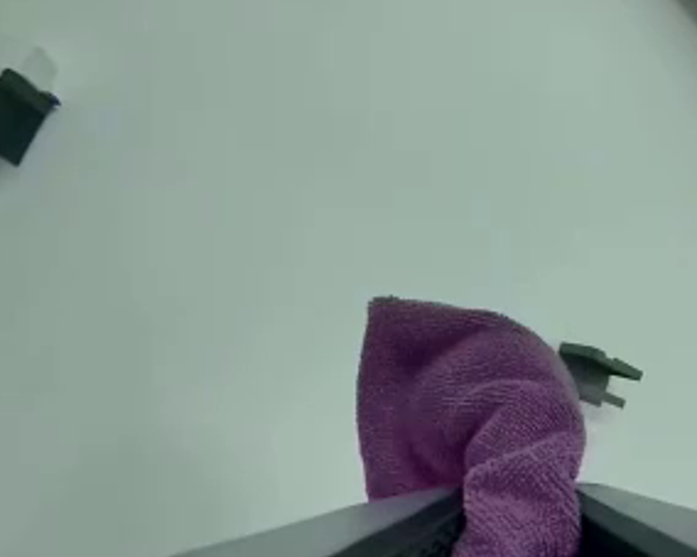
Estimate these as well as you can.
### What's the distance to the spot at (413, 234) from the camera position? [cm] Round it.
Approximately 61 centimeters

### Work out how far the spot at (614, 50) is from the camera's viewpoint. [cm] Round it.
Approximately 72 centimeters

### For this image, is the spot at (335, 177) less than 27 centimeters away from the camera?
No

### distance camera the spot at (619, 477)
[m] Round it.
Approximately 0.64 meters

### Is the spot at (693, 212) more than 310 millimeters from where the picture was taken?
Yes

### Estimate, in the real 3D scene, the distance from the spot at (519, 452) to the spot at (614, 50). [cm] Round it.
Approximately 110 centimeters

